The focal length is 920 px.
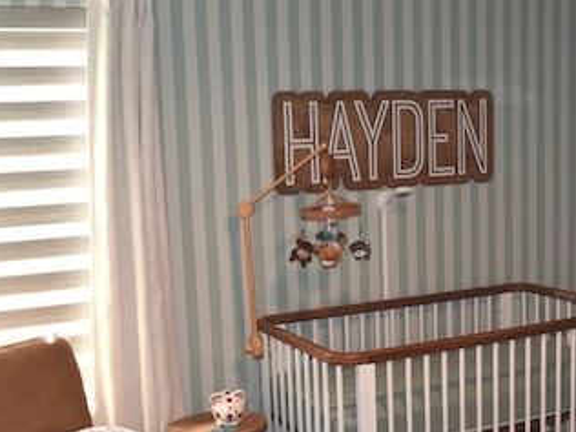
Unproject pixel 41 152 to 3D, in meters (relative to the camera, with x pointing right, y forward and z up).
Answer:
(-0.87, 3.35, 0.22)

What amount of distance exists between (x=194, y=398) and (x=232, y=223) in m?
0.71

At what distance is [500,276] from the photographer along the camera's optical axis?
4.25 metres

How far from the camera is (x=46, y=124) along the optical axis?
11.0 ft

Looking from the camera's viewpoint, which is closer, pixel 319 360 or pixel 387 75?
pixel 319 360

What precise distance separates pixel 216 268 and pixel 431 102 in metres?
1.20

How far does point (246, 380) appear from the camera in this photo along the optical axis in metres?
3.72

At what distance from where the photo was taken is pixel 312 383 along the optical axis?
3410 millimetres

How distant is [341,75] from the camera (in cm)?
383

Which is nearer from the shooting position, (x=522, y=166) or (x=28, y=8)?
(x=28, y=8)

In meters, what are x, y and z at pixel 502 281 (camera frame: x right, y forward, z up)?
(1.01, 4.26, -0.31)

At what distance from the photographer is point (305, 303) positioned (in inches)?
151

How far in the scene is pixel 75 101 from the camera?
3372mm

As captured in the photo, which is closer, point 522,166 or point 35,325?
point 35,325

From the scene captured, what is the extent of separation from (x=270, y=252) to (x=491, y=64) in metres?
1.36

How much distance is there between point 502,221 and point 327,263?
102 cm

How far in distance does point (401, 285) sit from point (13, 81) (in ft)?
5.87

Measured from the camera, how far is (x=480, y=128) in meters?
4.10

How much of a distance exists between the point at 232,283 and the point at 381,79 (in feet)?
3.54

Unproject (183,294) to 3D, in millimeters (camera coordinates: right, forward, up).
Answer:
(-402, 3583, -305)

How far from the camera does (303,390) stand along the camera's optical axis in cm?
332
